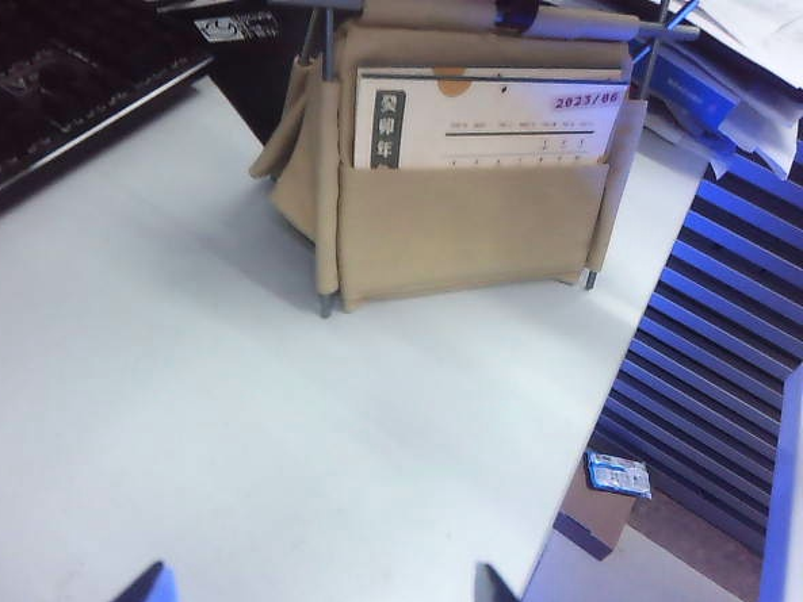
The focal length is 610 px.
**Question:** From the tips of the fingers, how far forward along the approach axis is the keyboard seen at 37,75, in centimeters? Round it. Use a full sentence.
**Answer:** Depth-wise, along the approach, the keyboard seen at 37,75 lies in front of the fingers by 32 centimeters.

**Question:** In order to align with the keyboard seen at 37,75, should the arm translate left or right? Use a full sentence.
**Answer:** With respect to the fingers, the keyboard seen at 37,75 is located on the left.

